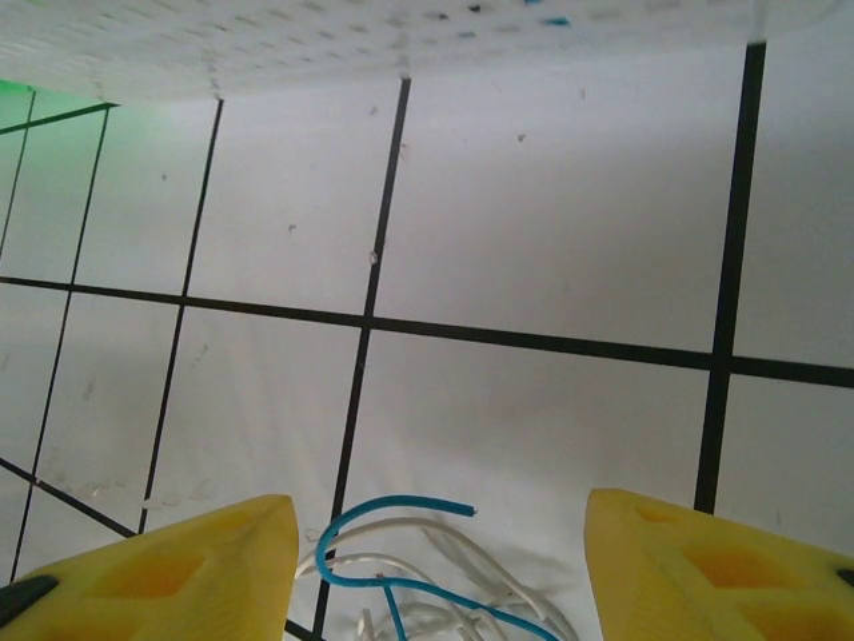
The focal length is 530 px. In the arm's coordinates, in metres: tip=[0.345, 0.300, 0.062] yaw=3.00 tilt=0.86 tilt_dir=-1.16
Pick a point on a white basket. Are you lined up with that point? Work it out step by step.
White basket: at (108, 50)
Going straight down, the gripper lands at: (536, 498)
Offset right in the picture ≈ -0.093 m
Offset up in the picture ≈ 0.126 m
Picture right, in the arm's axes = (cos(yaw), sin(yaw)) = (cos(3.00), sin(3.00)) = (-0.990, 0.141)
Picture up, in the arm's axes = (-sin(yaw), cos(yaw)) = (-0.141, -0.990)
Move = offset right * picture right + offset up * picture up = -0.093 * (-0.990, 0.141) + 0.126 * (-0.141, -0.990) = (0.074, -0.138) m
Target = tip + move = (0.345, 0.300) + (0.074, -0.138) = (0.419, 0.162) m
Distance to move = sqrt(0.074^2 + (-0.138)^2) = 0.157 m
Lined up (within 0.02 m)? 0.157 >= 0.02, so no
